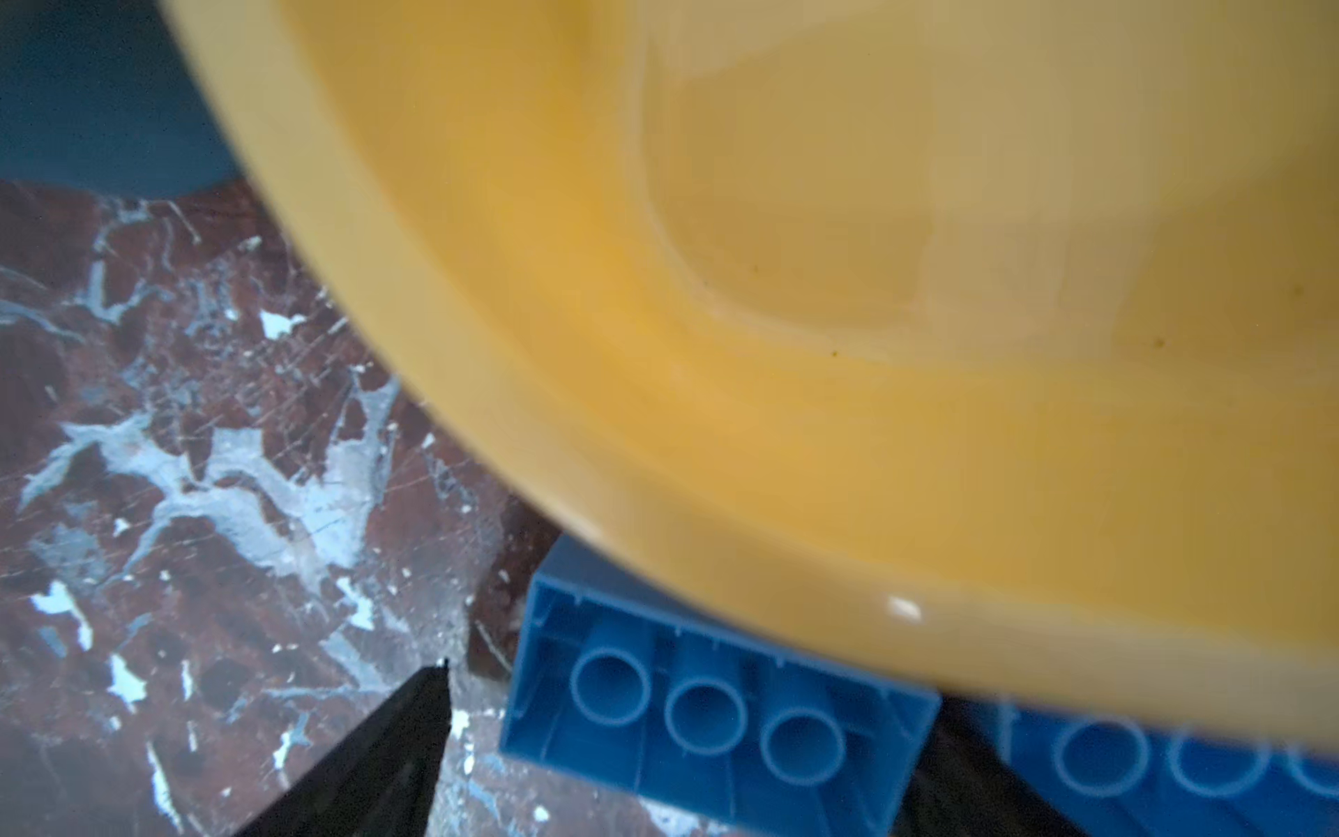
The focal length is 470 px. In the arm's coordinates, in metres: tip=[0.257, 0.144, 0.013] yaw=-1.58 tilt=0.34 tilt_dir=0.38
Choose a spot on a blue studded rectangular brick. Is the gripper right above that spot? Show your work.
Blue studded rectangular brick: pixel (732, 739)
Where the gripper would land: (647, 691)
Error right in the picture: about 0.017 m
Error up in the picture: about 0.004 m
Picture right, in the arm's axes = (cos(yaw), sin(yaw)) = (cos(-1.58), sin(-1.58)) = (-0.009, -1.000)
Picture up, in the arm's axes = (-sin(yaw), cos(yaw)) = (1.000, -0.009)
Move = error right * picture right + error up * picture up = 0.017 * (-0.009, -1.000) + 0.004 * (1.000, -0.009) = (0.004, -0.017) m
Goal = tip + move = (0.257, 0.144) + (0.004, -0.017) = (0.261, 0.127) m
Distance to move = sqrt(0.004^2 + (-0.017)^2) = 0.017 m
Lined up (within 0.02 m)? 0.017 < 0.02, so yes
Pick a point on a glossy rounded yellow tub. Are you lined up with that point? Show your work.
Glossy rounded yellow tub: pixel (867, 294)
Where the gripper would land: (647, 691)
Error right in the picture: about 0.038 m
Error up in the picture: about 0.071 m
Picture right, in the arm's axes = (cos(yaw), sin(yaw)) = (cos(-1.58), sin(-1.58)) = (-0.009, -1.000)
Picture up, in the arm's axes = (-sin(yaw), cos(yaw)) = (1.000, -0.009)
Move = error right * picture right + error up * picture up = 0.038 * (-0.009, -1.000) + 0.071 * (1.000, -0.009) = (0.071, -0.039) m
Goal = tip + move = (0.257, 0.144) + (0.071, -0.039) = (0.328, 0.105) m
Distance to move = sqrt(0.071^2 + (-0.039)^2) = 0.081 m
Lined up (within 0.02 m)? 0.081 >= 0.02, so no
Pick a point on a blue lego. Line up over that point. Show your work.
Blue lego: pixel (1132, 780)
Where the gripper would land: (647, 691)
Error right in the picture: about 0.075 m
Error up in the picture: about 0.005 m, after correcting for the viewing angle (in raw pixels, the point is below the landing spot)
Picture right, in the arm's axes = (cos(yaw), sin(yaw)) = (cos(-1.58), sin(-1.58)) = (-0.009, -1.000)
Picture up, in the arm's axes = (-sin(yaw), cos(yaw)) = (1.000, -0.009)
Move = error right * picture right + error up * picture up = 0.075 * (-0.009, -1.000) + 0.005 * (1.000, -0.009) = (0.004, -0.075) m
Goal = tip + move = (0.257, 0.144) + (0.004, -0.075) = (0.261, 0.069) m
Distance to move = sqrt(0.004^2 + (-0.075)^2) = 0.075 m
Lined up already (within 0.02 m)? 0.075 >= 0.02, so no
